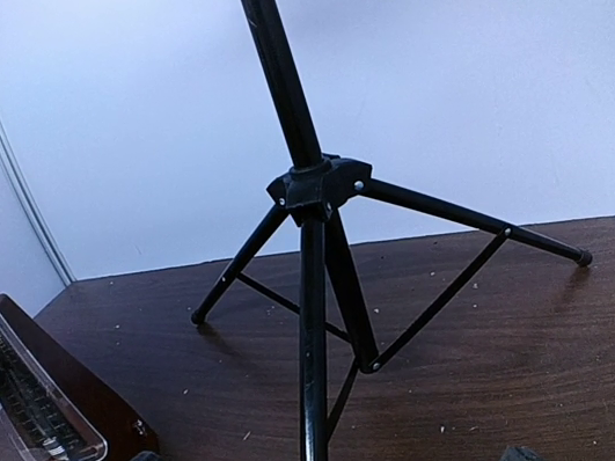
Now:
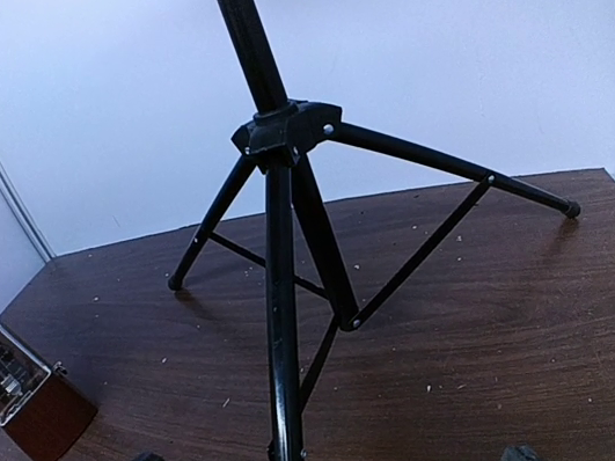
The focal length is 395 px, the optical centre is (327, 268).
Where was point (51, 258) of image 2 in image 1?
[72, 282]
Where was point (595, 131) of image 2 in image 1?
[609, 180]
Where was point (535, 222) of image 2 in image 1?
[549, 271]
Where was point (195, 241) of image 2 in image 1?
[222, 280]
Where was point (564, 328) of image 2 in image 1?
[573, 374]
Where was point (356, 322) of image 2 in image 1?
[375, 365]
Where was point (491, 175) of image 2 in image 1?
[508, 228]
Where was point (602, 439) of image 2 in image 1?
out of view
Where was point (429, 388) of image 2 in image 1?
[442, 429]
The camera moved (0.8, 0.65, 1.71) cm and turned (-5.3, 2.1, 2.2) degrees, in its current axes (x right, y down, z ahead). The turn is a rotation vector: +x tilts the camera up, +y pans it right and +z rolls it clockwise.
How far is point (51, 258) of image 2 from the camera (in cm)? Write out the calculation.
Same point in image 1: (72, 282)
Lens distortion: too large to triangulate
Estimated depth ~ 78.8 cm
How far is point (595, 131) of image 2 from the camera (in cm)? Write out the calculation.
Same point in image 1: (609, 180)
Lens distortion: too large to triangulate
Estimated depth ~ 40.7 cm
